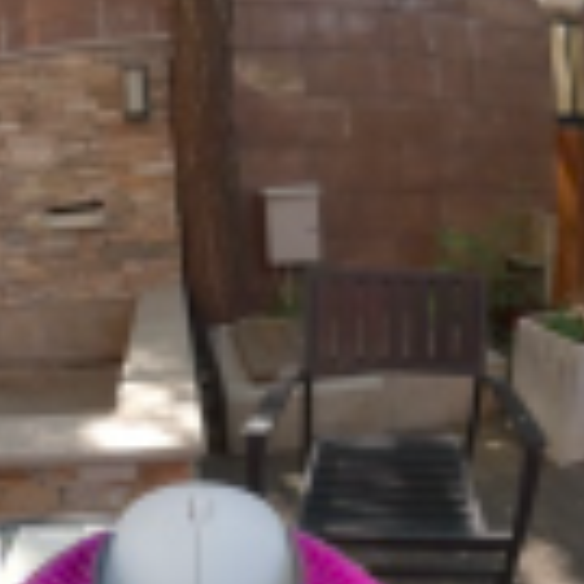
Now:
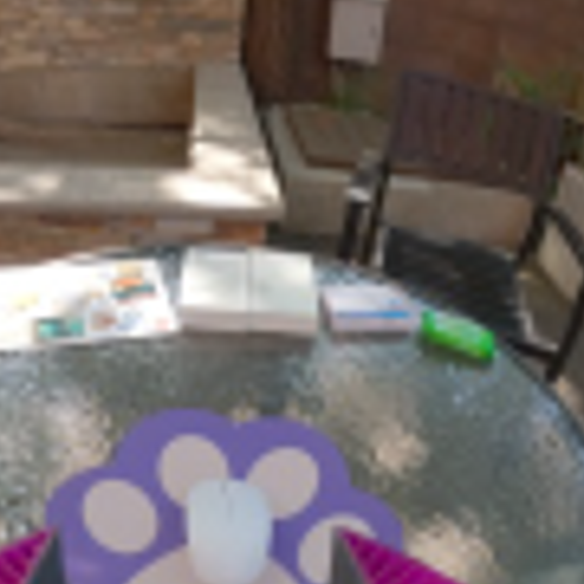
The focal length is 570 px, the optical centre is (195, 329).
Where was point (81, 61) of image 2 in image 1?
[29, 299]
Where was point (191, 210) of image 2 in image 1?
[110, 458]
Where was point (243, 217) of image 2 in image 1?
[165, 458]
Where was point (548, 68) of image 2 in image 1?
[493, 218]
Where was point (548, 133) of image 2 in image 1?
[473, 298]
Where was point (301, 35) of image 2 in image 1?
[239, 247]
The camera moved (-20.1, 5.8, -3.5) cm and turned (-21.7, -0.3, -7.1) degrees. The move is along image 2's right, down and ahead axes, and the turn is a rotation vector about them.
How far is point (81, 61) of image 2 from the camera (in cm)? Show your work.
In image 1: (29, 299)
Lens distortion: too large to triangulate
Depth ≈ 297.0 cm
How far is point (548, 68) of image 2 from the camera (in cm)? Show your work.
In image 1: (493, 218)
Lens distortion: too large to triangulate
Depth ≈ 306.0 cm
